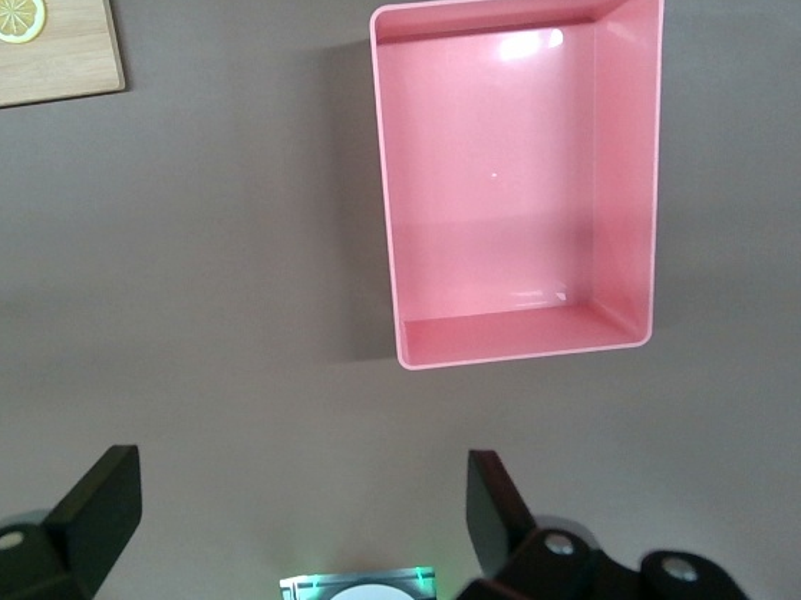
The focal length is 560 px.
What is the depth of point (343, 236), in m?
0.59
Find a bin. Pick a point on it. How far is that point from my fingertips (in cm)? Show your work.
Where the fingertips would meet: at (308, 460), depth ≈ 16.4 cm
Bin: at (514, 175), depth ≈ 57.7 cm
Ahead = object depth − fingertip depth = 57.7 − 16.4 = 41.3 cm
Right of the fingertips ≈ 18.7 cm
Down from the fingertips ≈ -14.5 cm
Distance = √(ahead² + right² + down²) = √(41.3² + 18.7² + (-14.5)²) = 47.6 cm
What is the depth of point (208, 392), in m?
0.63
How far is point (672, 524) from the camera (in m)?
0.69
